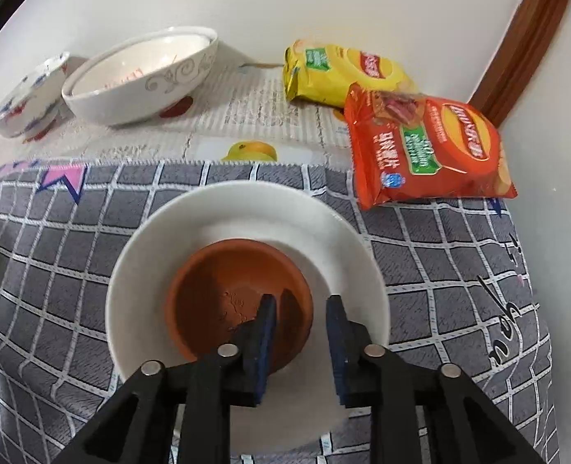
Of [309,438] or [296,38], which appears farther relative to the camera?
[296,38]

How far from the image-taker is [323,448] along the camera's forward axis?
0.098 metres

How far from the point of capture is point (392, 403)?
5.1cm

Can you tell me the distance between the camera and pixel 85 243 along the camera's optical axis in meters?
0.154

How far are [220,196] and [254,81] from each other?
237 mm

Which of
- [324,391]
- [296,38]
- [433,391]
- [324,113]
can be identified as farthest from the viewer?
[296,38]

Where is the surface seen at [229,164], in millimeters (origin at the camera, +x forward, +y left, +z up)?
(195, 45, 53)

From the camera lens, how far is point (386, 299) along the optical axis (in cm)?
10.0

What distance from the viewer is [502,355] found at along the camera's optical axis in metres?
0.119

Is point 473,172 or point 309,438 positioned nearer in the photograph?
point 309,438

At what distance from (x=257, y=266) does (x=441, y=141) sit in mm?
178

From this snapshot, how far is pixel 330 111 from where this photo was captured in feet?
0.850

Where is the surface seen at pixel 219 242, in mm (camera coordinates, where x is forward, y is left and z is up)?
(124, 33, -5)

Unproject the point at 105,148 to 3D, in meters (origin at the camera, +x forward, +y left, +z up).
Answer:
(0.197, 0.181, 0.084)

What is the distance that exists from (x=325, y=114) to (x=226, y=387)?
26.7 centimetres

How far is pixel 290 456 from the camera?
0.096 meters

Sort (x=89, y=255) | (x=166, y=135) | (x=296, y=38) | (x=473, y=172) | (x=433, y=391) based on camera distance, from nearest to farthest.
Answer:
(x=433, y=391)
(x=89, y=255)
(x=473, y=172)
(x=166, y=135)
(x=296, y=38)

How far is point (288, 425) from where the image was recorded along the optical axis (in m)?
0.082

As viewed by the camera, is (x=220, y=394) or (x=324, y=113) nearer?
(x=220, y=394)

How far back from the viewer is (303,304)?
11.5 cm

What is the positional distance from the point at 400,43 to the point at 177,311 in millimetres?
428

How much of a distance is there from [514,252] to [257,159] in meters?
0.280

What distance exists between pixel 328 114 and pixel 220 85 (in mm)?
140
